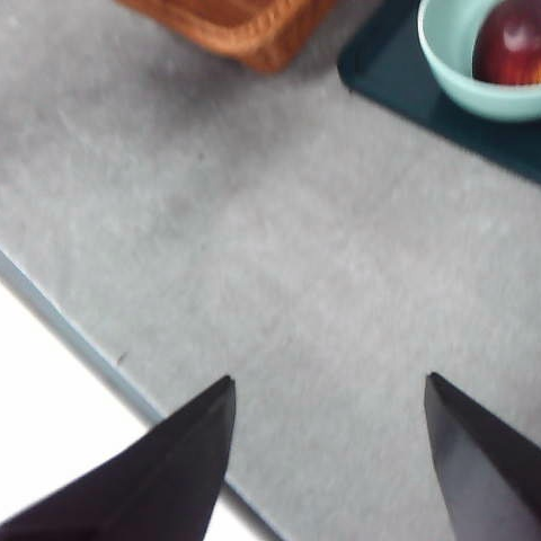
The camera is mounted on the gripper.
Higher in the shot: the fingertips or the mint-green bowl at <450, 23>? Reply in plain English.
In the shot, the mint-green bowl at <450, 23> appears higher than the fingertips.

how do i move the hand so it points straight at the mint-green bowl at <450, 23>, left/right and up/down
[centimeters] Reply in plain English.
7.9 cm right and 10.1 cm up.

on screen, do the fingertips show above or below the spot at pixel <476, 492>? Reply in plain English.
The fingertips appear above the spot at pixel <476, 492> in the photo.

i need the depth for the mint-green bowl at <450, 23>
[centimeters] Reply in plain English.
The mint-green bowl at <450, 23> sits about 33.1 cm away.

